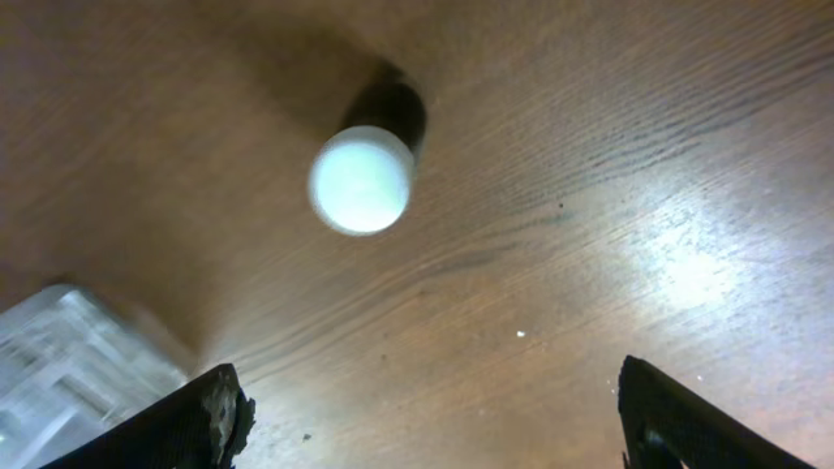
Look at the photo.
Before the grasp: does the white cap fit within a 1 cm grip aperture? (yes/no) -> No
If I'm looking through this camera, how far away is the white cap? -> 11.9 cm
